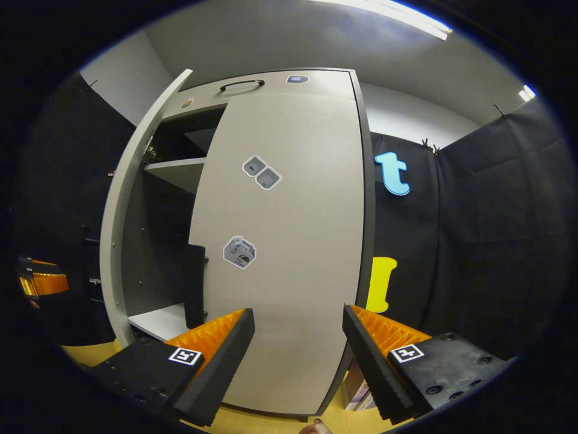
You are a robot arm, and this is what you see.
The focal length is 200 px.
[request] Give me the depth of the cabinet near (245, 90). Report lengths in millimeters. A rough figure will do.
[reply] roughly 342 mm
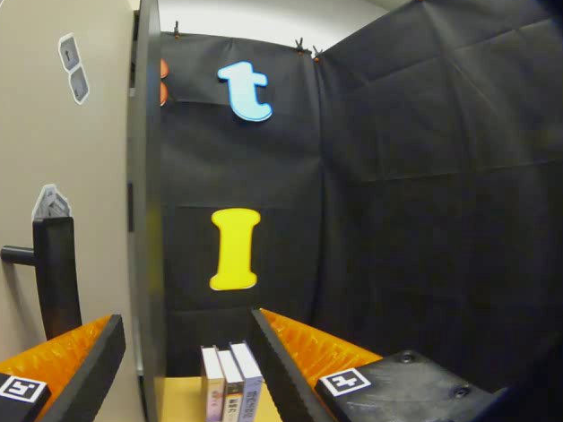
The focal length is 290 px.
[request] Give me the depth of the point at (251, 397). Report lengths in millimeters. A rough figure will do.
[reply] roughly 450 mm
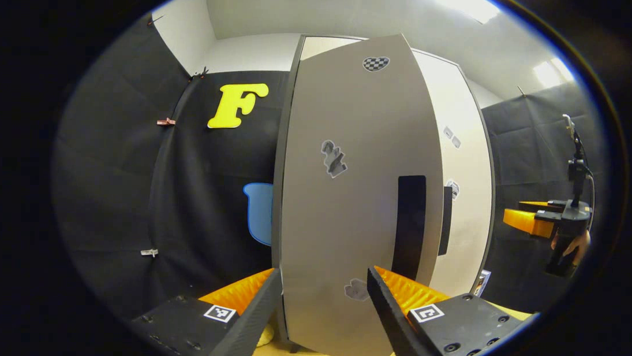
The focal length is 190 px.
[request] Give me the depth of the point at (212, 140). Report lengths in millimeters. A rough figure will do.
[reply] roughly 821 mm
